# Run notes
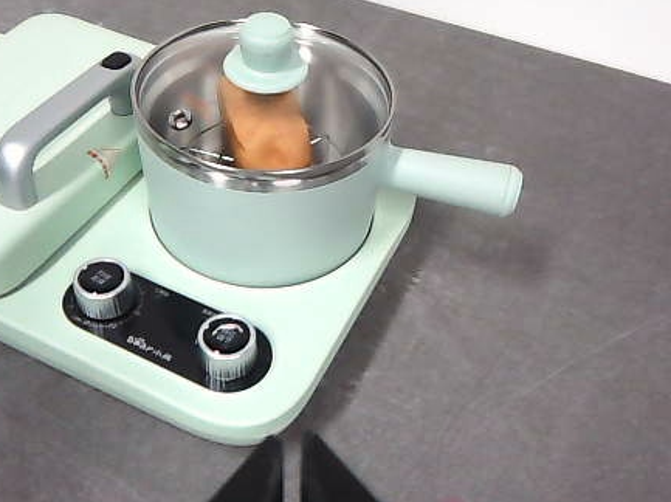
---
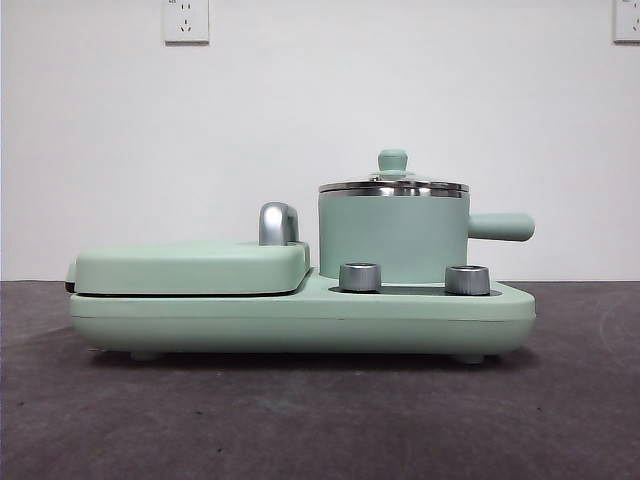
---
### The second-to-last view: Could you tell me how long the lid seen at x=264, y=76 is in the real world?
About 15.3cm

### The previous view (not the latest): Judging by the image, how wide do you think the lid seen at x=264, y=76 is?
About 10.0cm

